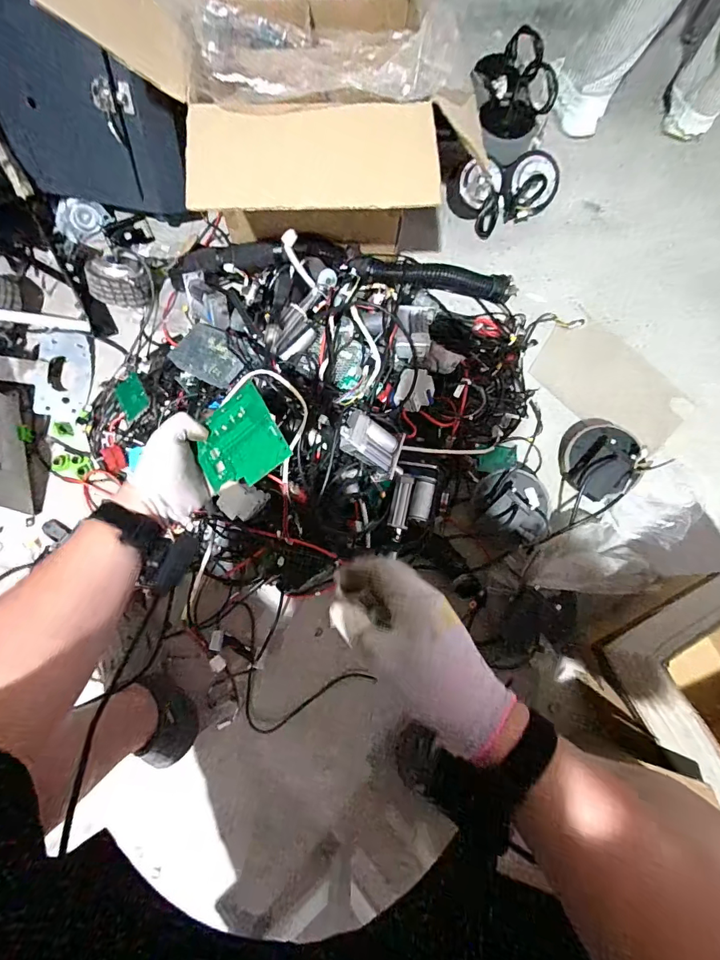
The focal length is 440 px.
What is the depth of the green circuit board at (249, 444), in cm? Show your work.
Edges: (217, 408), (258, 482)
True span ~ 9.1 cm
Span in the image = sqrt((258 - 217)**2 + (482 - 408)**2) = 85 px
Depth = focal length * true span / span in the image = 440 * 9.1 / 85 = 47.1 cm
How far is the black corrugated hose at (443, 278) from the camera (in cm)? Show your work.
Edges: (350, 263), (516, 291)
True span ~ 36.7 cm
Span in the image = sqrt((516 - 350)**2 + (291 - 263)**2) = 168 px
Depth = focal length * true span / span in the image = 440 * 36.7 / 168 = 96.1 cm
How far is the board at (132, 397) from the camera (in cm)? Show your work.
Edges: (120, 380), (138, 417)
True span ~ 8.7 cm
Span in the image = sqrt((138 - 120)**2 + (417 - 380)**2) = 41 px
Depth = focal length * true span / span in the image = 440 * 8.7 / 41 = 93.4 cm
